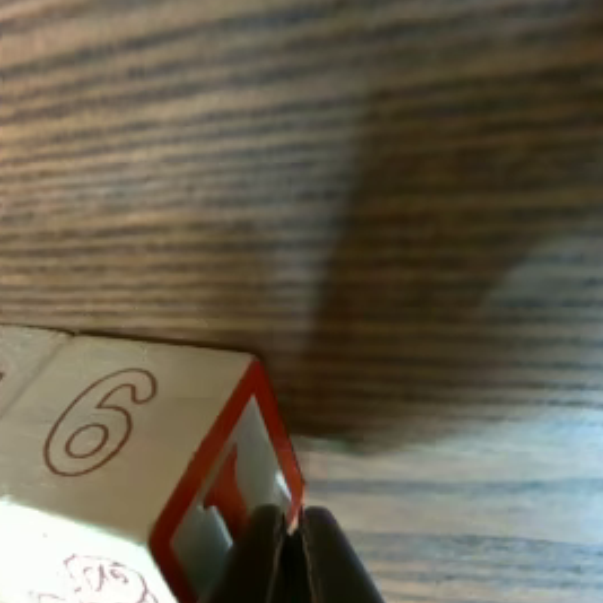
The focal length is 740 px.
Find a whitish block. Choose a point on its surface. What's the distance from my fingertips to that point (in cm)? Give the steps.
Where the fingertips would meet: pixel (283, 546), depth ≈ 9.5 cm
Whitish block: pixel (127, 461), depth ≈ 8.4 cm
Forward = object depth − fingertip depth = 8.4 − 9.5 = -1.1 cm
Right of the fingertips ≈ -1.8 cm
Down from the fingertips ≈ -1.4 cm
Straight-line distance = √(forward² + right² + down²) = √((-1.1)² + (-1.8)² + (-1.4)²) = 2.5 cm
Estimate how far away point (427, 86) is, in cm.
6.6
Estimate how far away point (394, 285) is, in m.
0.081
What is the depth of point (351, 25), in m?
0.065
